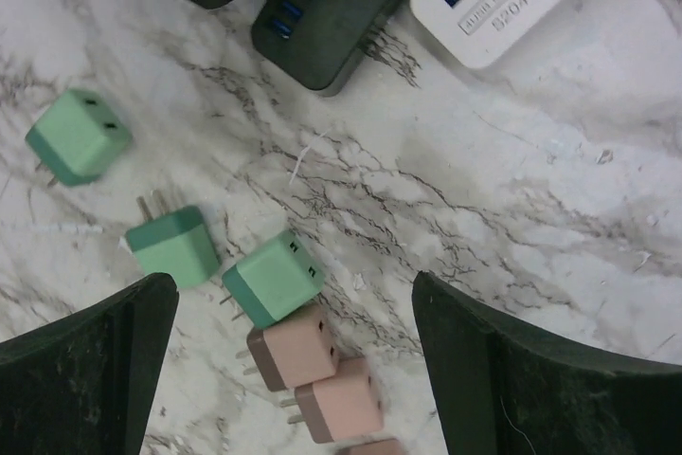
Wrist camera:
Prompt: Is the teal plug at pixel column 275, row 279 found to the left or right of the green strip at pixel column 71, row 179 in this wrist-cam image?
a: left
b: right
Response: b

Prompt: With the green plug at pixel column 77, row 137 fixed, is moving the gripper to the right what it would take to align them?
a: No
b: Yes
Response: a

Prompt: If the robot picked up the green plug at pixel column 77, row 137 and carried it over to the teal plug at pixel column 275, row 279, would it move up or down in the image?
a: up
b: down
Response: b

